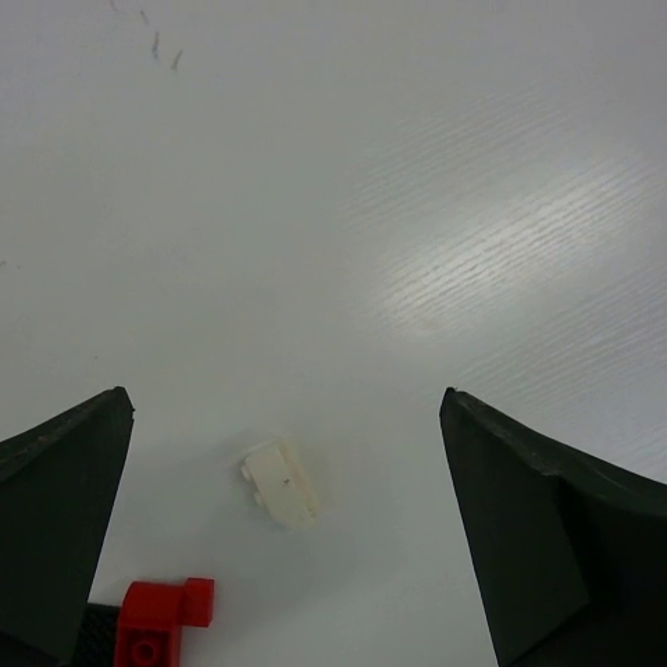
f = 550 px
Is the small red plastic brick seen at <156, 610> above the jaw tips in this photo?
No
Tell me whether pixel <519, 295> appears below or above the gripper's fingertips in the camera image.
Above
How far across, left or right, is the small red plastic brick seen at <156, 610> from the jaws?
Left 7.7 cm
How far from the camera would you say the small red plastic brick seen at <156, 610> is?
Approx. 29.9 cm
